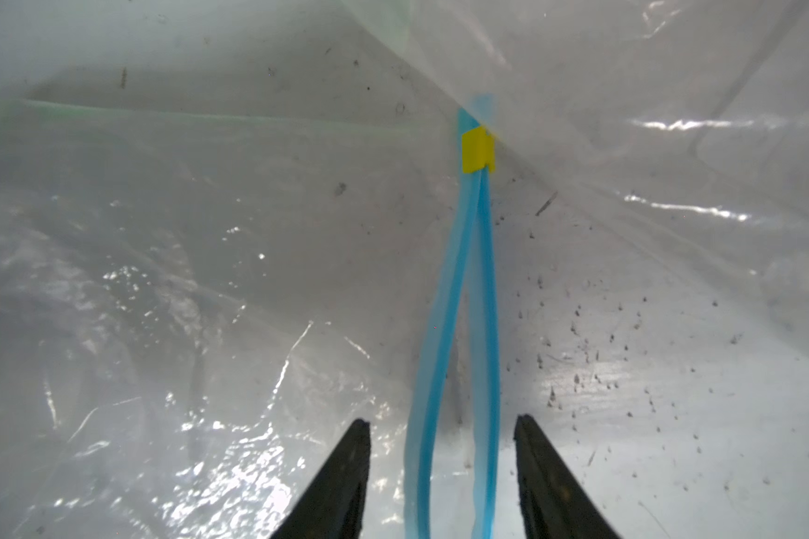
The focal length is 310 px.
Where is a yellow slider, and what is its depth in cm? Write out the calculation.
Pixel: (476, 149)
Edges: (477, 127), (478, 170)
Size in pixels = √((478 - 477)² + (170 - 127)²) = 43 px
Real size ≈ 1.5 cm
Distance = focal length · real size / size in pixels = 310 · 1.5 / 43 = 10.8 cm
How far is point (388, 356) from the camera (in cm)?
13.0
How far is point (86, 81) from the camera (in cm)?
13.8
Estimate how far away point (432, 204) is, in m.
0.12
